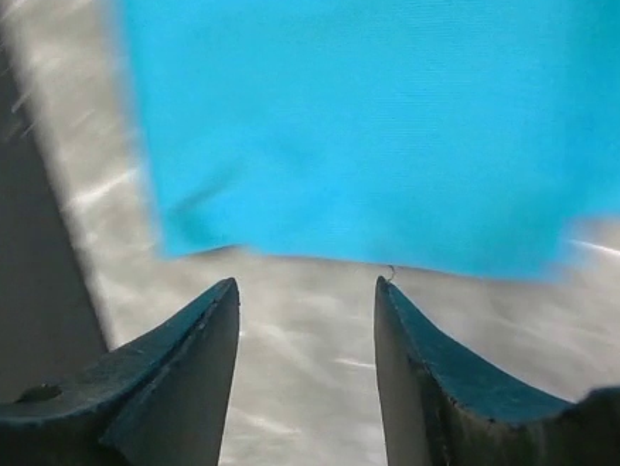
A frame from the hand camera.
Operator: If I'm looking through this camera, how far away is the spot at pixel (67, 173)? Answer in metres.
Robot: 0.267 metres
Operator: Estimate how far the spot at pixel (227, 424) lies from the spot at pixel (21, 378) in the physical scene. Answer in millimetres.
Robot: 128 millimetres
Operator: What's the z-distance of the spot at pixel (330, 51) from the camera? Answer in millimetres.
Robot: 200 millimetres
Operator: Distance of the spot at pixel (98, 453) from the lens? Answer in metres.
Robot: 0.061 metres
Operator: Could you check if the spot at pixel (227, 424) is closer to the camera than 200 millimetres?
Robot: no
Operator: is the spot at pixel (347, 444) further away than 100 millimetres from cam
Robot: yes
